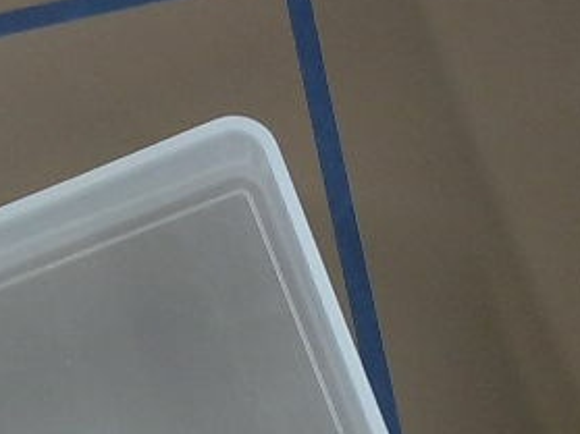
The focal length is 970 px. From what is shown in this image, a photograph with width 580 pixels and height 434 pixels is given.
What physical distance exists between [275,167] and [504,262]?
140mm

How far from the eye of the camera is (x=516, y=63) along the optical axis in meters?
0.402

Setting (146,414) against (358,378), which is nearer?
(358,378)

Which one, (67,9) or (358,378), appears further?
(67,9)

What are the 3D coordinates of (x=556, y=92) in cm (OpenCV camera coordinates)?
(10.8, -5.1, 40.2)

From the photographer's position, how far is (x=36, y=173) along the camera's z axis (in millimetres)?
402

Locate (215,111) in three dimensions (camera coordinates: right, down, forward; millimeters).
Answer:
(-31, -44, 402)

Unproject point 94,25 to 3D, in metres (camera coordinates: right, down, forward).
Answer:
(-0.083, -0.081, 0.403)

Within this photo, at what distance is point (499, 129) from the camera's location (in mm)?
402

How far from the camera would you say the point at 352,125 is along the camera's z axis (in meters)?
0.402

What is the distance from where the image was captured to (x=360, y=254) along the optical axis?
401 millimetres

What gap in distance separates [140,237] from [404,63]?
131 millimetres

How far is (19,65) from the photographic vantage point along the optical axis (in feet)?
1.322

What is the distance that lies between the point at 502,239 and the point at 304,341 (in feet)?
0.297

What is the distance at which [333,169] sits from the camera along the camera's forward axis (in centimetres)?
40.2

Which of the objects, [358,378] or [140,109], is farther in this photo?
[140,109]

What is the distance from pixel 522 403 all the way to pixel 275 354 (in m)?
0.102

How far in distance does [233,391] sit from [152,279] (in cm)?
5.7

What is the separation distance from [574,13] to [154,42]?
174 millimetres

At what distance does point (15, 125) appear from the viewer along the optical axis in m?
0.402

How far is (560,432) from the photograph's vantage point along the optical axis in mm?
399
